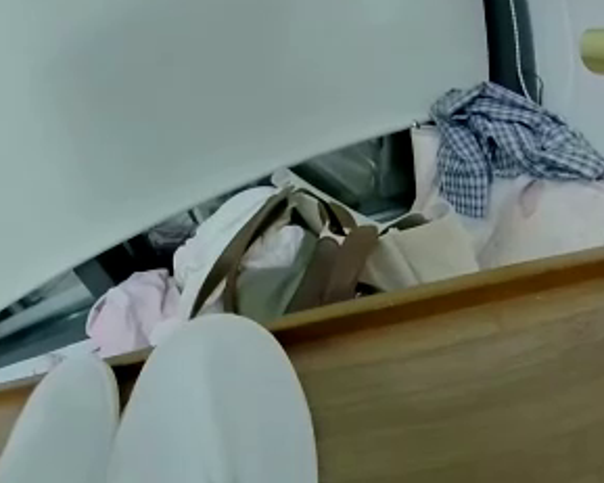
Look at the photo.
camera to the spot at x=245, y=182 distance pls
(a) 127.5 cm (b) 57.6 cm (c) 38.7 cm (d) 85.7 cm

(b)

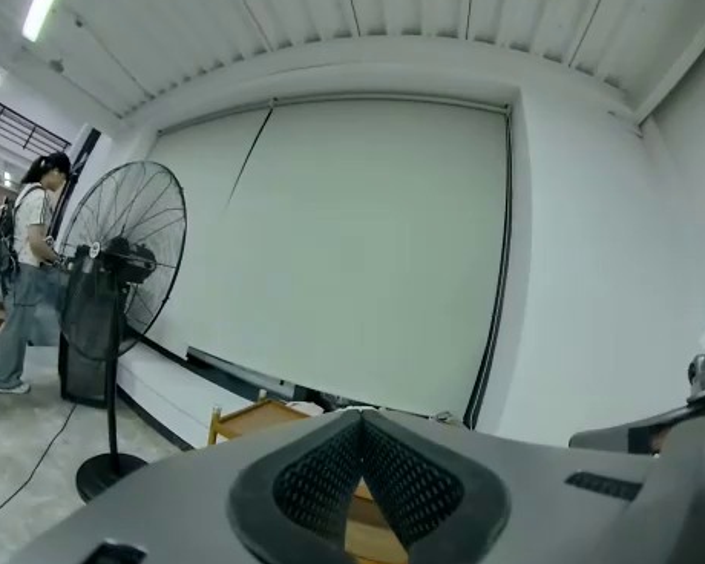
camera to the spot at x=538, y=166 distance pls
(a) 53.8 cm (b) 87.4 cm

(b)

